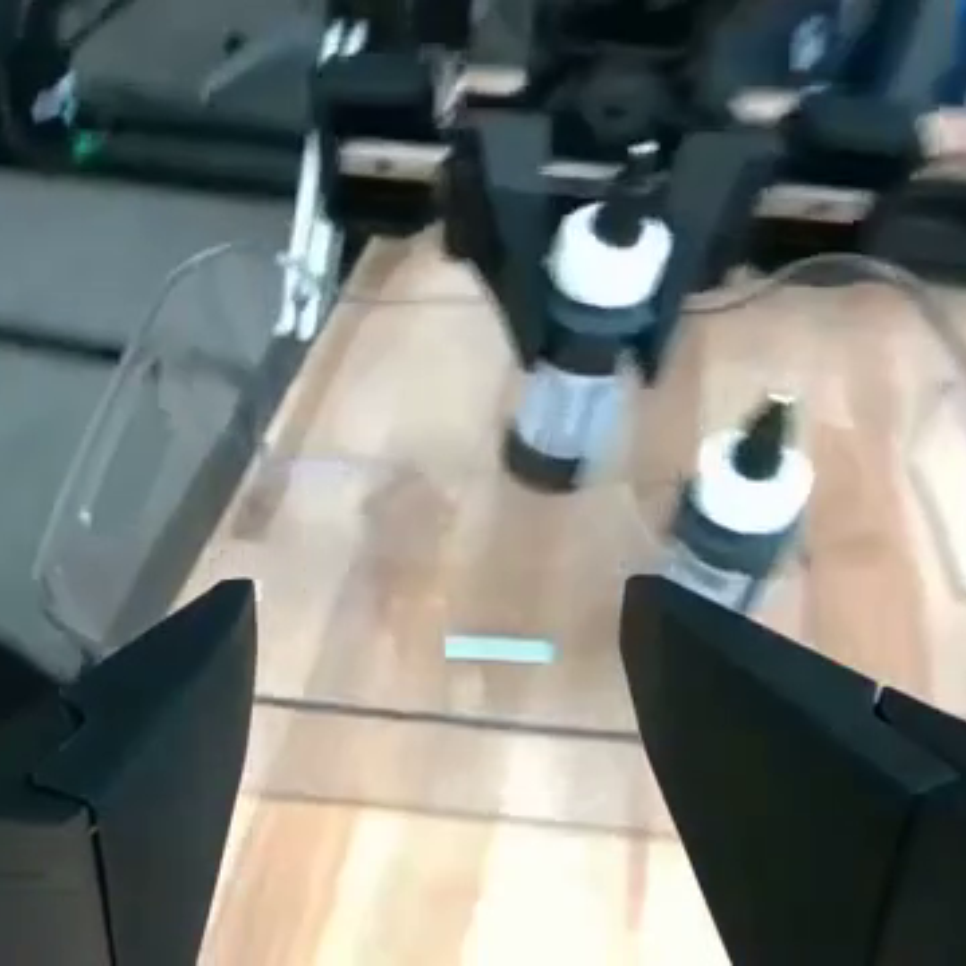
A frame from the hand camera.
the white cap at (605, 277) relative to gripper (m; count right and up and forward as positive):
+0.049, +0.024, +0.138
